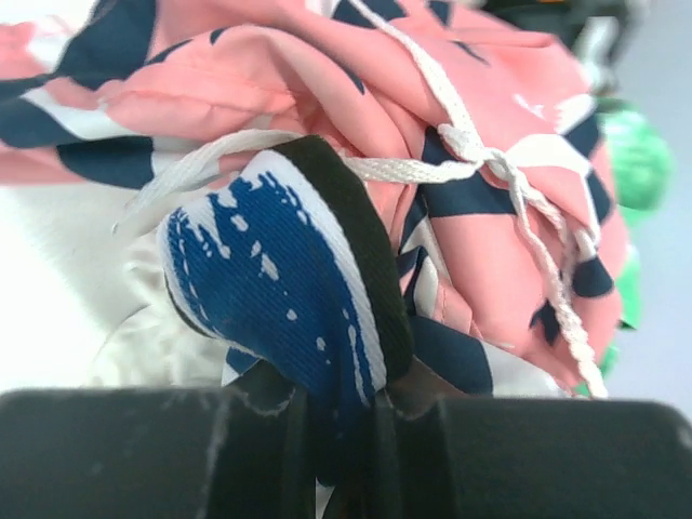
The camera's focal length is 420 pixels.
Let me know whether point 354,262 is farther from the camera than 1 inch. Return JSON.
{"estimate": true}
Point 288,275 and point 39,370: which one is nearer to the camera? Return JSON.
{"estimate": "point 288,275"}
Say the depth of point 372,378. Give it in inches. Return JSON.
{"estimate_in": 3.2}
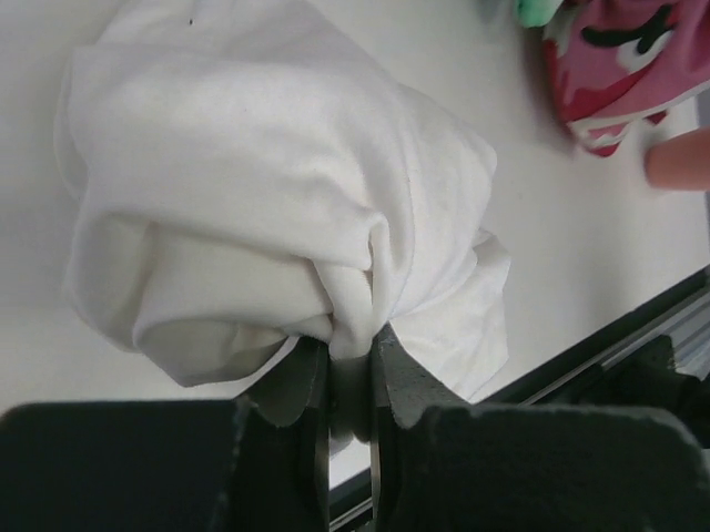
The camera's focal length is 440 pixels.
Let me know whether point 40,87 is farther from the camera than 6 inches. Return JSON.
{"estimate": true}
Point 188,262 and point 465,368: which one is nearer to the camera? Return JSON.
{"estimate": "point 188,262"}
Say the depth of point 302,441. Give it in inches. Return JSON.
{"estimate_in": 2.5}
